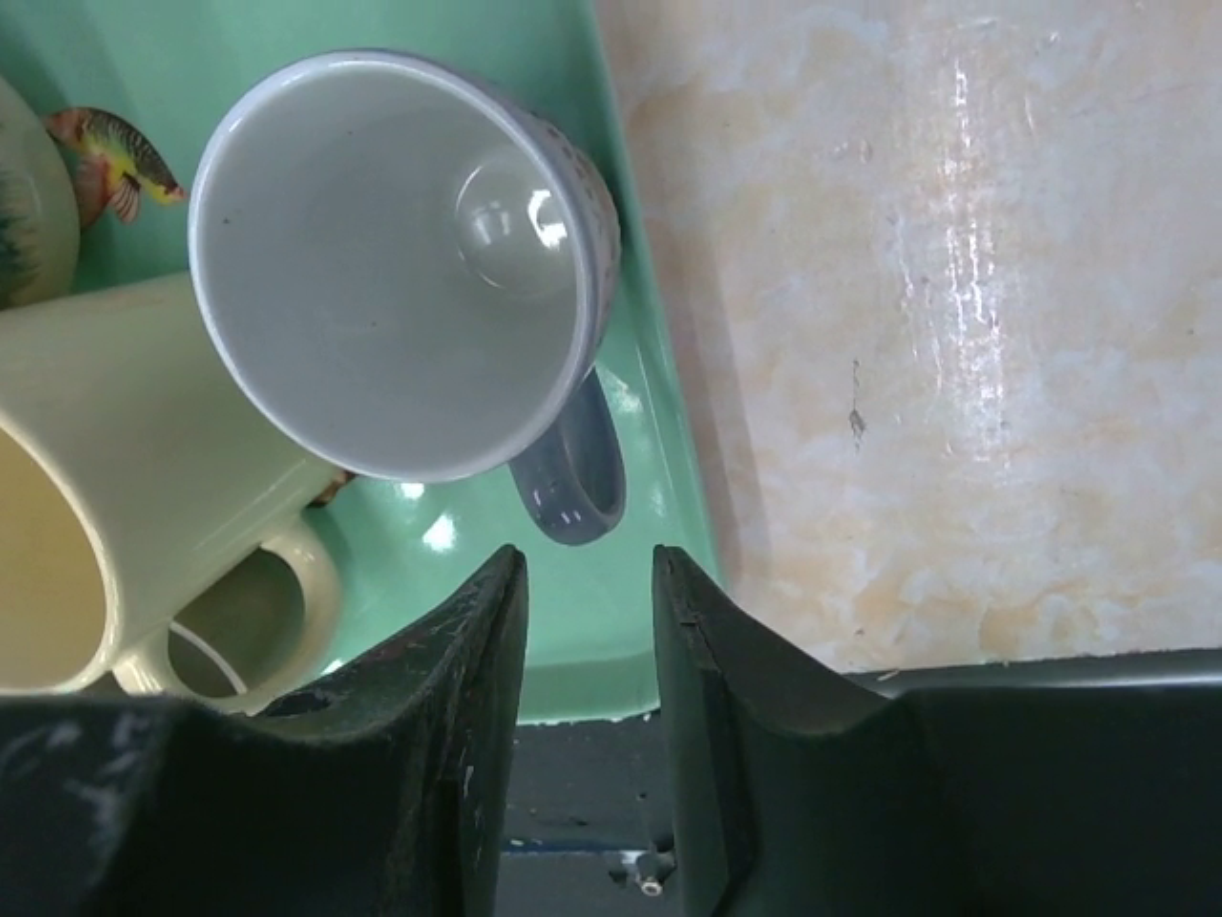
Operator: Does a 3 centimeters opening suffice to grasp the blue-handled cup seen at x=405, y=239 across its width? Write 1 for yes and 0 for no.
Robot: 0
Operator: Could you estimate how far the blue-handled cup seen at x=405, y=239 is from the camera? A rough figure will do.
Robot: about 17 centimeters
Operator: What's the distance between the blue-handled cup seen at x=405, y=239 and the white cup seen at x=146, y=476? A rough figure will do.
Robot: about 8 centimeters
